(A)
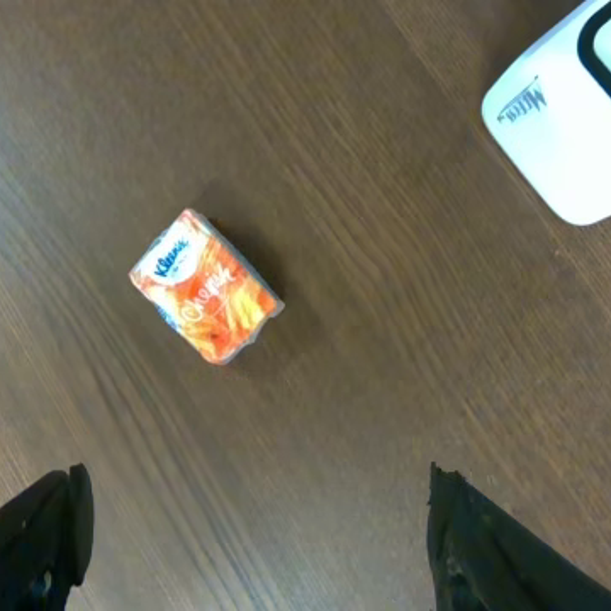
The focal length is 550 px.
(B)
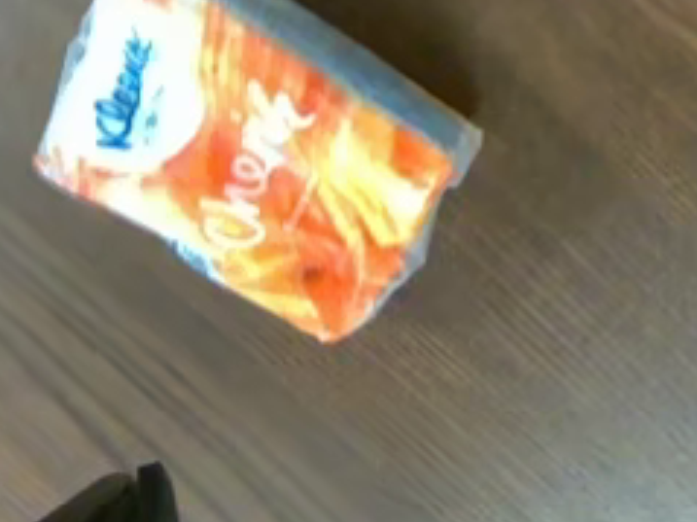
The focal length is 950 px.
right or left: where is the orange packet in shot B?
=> left
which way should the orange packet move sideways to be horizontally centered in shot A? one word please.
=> right
